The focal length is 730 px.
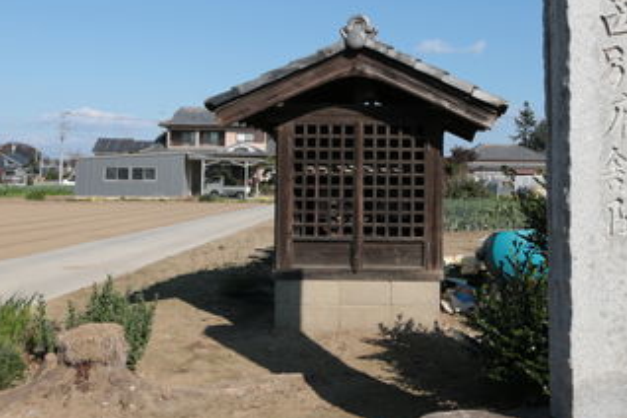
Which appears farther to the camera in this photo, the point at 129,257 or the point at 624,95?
the point at 129,257

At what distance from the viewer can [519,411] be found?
15.7 feet

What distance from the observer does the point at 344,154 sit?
897cm

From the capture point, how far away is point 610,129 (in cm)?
405

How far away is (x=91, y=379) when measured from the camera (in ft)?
21.4

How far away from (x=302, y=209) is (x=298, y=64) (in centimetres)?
180

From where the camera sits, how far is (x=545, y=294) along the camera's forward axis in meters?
5.71

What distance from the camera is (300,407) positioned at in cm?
643

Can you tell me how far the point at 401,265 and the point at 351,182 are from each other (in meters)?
1.18

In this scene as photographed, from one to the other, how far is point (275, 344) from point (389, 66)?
339 centimetres

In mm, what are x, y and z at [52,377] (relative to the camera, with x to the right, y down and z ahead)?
(-2083, 1341, 6577)

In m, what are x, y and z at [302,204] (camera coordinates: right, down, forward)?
(-0.11, -0.07, 9.16)

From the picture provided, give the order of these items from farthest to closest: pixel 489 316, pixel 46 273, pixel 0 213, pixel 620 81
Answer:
pixel 0 213 > pixel 46 273 > pixel 489 316 > pixel 620 81

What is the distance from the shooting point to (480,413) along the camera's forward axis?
181 inches

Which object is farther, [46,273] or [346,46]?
[46,273]

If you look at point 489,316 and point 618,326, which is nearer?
point 618,326

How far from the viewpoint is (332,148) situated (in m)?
8.97

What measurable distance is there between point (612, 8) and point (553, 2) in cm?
39

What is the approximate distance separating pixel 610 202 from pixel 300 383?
384cm

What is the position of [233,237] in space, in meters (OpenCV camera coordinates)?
(-2.20, 0.76, 21.78)

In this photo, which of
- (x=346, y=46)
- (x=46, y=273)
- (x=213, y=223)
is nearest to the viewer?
(x=346, y=46)

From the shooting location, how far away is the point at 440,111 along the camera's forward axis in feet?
27.9

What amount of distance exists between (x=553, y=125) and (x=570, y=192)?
50 cm
